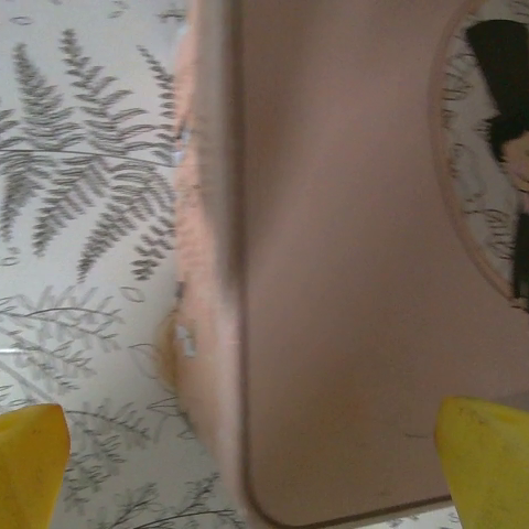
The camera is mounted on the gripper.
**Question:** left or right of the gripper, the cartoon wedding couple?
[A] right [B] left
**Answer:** A

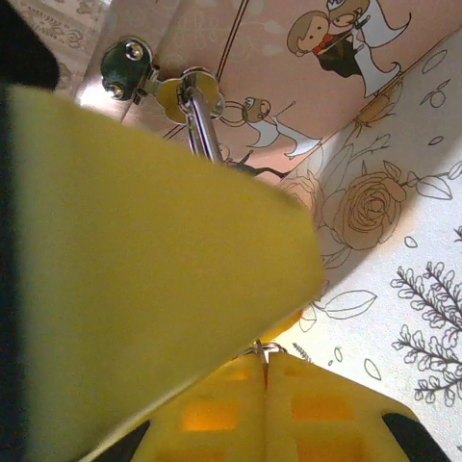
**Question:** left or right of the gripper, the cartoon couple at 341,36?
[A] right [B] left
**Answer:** A

